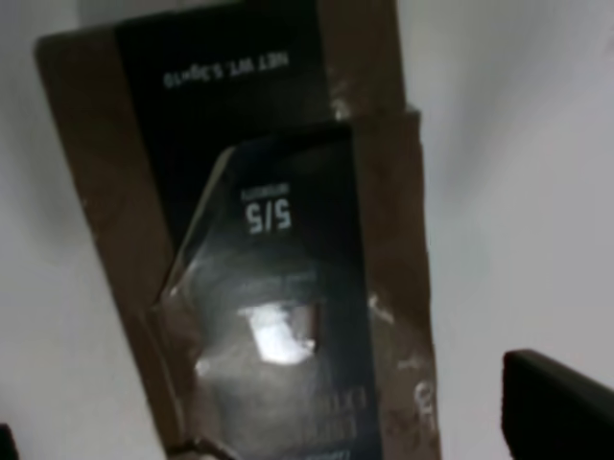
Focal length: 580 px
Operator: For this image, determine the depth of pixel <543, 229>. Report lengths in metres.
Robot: In camera coordinates, pixel <543, 229> has a depth of 0.153 m.
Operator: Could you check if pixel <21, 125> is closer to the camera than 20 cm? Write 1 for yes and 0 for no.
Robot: 1
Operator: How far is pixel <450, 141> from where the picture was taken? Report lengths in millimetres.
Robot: From where the picture was taken, pixel <450, 141> is about 142 mm away.
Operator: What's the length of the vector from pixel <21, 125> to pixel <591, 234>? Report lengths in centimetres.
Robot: The real-world distance between pixel <21, 125> and pixel <591, 234> is approximately 14.3 cm.
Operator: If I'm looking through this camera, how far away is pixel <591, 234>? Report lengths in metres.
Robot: From where the picture was taken, pixel <591, 234> is about 0.155 m away.
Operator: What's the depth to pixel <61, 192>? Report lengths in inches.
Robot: The range from the camera to pixel <61, 192> is 5.4 in.
